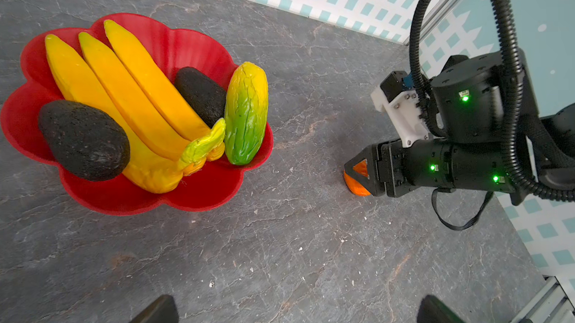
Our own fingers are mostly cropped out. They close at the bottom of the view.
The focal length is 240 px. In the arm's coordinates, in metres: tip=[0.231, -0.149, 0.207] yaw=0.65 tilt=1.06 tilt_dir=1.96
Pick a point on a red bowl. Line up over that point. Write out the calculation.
Red bowl: at (177, 47)
Spot straight below the gripper: (210, 321)
Error right in the picture ≈ -0.102 m
Error up in the picture ≈ 0.304 m
Picture right, in the arm's axes = (cos(yaw), sin(yaw)) = (cos(0.65), sin(0.65)) = (0.796, 0.605)
Picture up, in the arm's axes = (-sin(yaw), cos(yaw)) = (-0.605, 0.796)
Move = error right × picture right + error up × picture up = -0.102 × (0.796, 0.605) + 0.304 × (-0.605, 0.796) = (-0.265, 0.180) m
Goal = tip + move = (0.231, -0.149) + (-0.265, 0.180) = (-0.034, 0.031) m
Distance to move = √((-0.265)² + 0.180²) = 0.320 m
Lined up before the move (within 0.02 m)? 0.320 ≥ 0.02, so no
